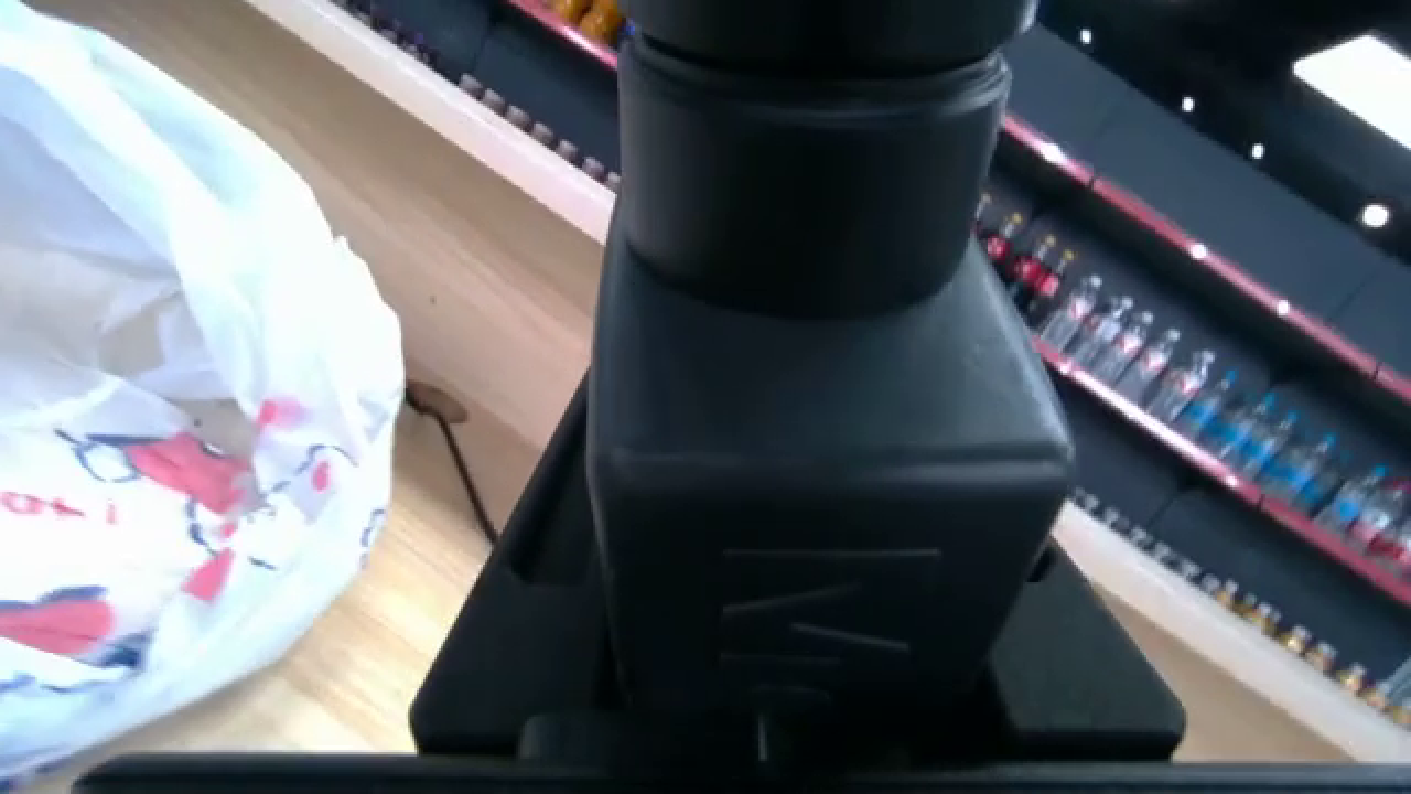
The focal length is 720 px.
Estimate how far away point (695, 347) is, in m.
0.06
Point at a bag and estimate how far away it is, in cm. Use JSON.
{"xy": [203, 338], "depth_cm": 33.4}
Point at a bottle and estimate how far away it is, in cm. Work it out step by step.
Location: (1138, 376)
Opposite edges: (1124, 396), (1175, 330)
Span in the image = √((1175 − 1124)² + (396 − 330)²) = 83 px
True span ≈ 22.9 cm
Depth = focal length × true span ÷ span in the image = 720 × 22.9 ÷ 83 = 198.7 cm
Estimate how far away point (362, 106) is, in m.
0.50
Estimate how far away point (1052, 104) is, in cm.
201.3
